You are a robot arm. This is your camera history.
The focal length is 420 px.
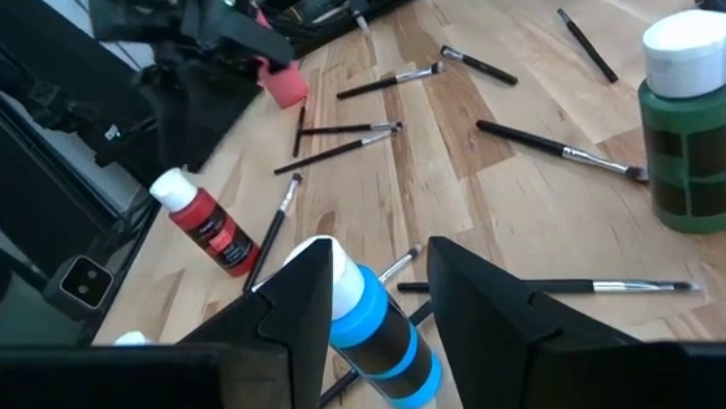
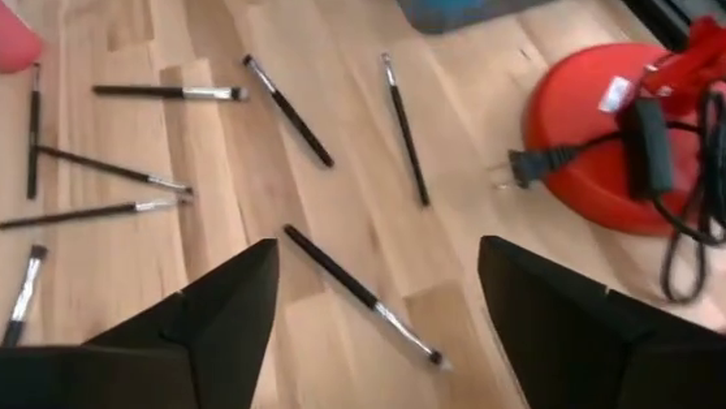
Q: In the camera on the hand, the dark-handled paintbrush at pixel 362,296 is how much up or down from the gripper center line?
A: down 10.6 cm
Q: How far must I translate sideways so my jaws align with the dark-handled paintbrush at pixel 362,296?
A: left 0.1 cm
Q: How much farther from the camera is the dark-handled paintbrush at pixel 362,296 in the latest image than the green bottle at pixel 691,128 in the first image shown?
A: 10.3 cm
